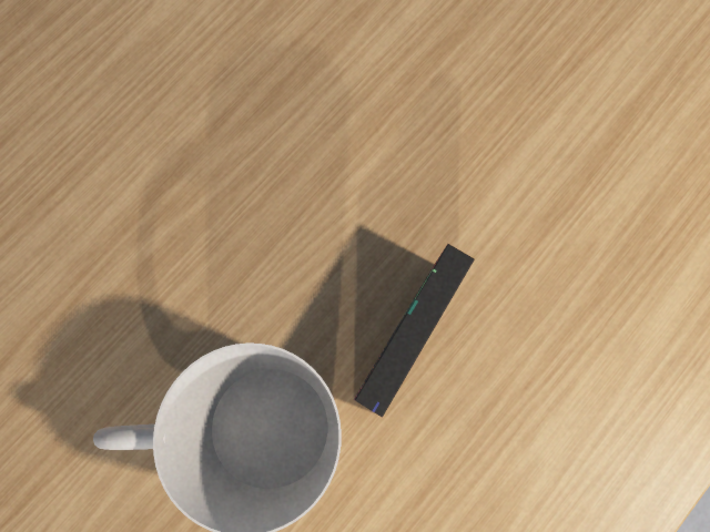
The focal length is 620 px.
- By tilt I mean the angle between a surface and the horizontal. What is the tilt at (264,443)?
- 0 degrees.
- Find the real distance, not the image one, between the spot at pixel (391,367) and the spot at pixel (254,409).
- 9.6 centimeters.
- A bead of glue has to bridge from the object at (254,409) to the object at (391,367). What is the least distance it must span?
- 1.0 centimeters.
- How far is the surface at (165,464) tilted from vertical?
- 2 degrees.
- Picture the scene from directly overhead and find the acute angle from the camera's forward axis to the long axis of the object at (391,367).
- 28 degrees.
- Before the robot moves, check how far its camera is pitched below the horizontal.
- 78 degrees.
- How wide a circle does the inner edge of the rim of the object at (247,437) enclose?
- 8.3 centimeters.
